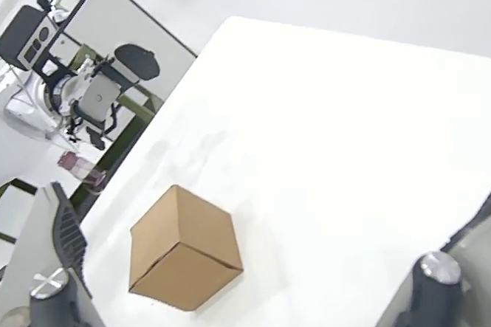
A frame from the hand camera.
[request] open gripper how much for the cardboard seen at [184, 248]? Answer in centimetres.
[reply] About 11.6 cm across.
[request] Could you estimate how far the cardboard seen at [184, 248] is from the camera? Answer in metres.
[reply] The depth is 0.318 m.
